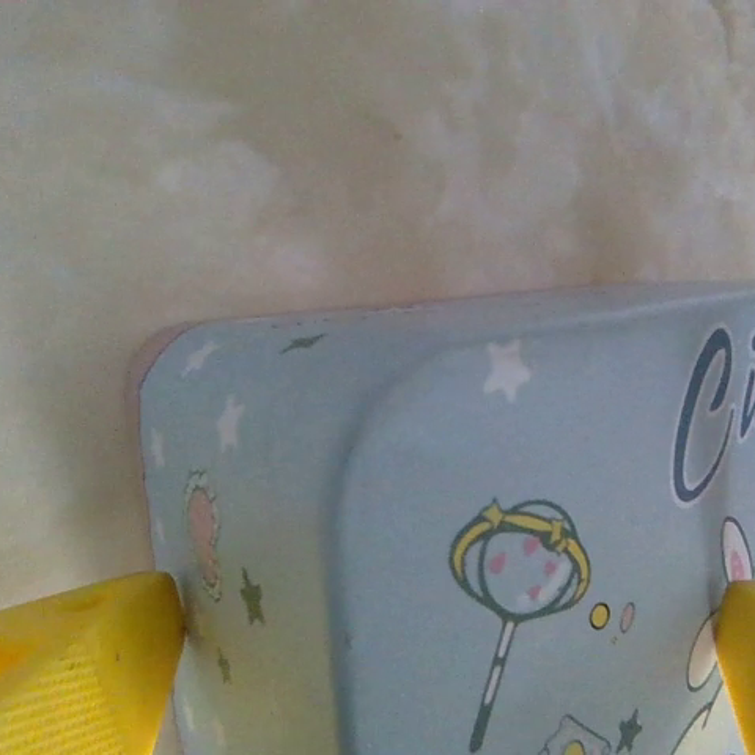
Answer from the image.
The pale blue rectangular cartoon-printed tin at x=456, y=527 is located four centimetres from the end effector's fingertips.
